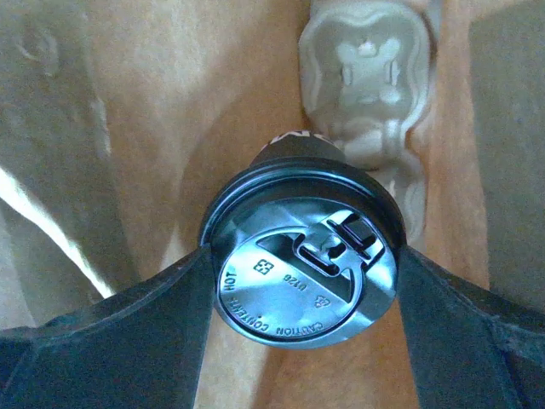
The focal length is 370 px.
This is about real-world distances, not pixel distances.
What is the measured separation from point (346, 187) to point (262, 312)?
62 mm

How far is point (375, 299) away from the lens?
0.144m

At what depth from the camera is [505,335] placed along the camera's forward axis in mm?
64

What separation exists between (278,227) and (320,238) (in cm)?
1.6

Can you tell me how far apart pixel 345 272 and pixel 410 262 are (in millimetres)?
26

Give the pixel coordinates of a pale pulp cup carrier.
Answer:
(364,77)

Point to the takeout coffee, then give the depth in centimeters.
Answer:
[305,247], 13.9 centimeters

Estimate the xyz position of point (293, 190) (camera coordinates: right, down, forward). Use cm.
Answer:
(0.8, -0.5, 13.3)

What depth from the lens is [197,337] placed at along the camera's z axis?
0.127 metres

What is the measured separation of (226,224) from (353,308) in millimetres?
61

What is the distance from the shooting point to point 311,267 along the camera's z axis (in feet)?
0.466

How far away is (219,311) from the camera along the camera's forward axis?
0.153 meters

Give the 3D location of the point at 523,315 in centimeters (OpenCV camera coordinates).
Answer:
(5.3, 2.4, 7.3)

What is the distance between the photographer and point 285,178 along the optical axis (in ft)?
0.452

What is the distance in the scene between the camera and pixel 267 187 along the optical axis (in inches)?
5.43

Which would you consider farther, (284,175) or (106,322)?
(284,175)

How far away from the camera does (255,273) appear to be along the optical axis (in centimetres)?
14.4

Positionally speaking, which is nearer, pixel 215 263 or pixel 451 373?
pixel 451 373

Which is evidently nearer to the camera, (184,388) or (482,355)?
(482,355)
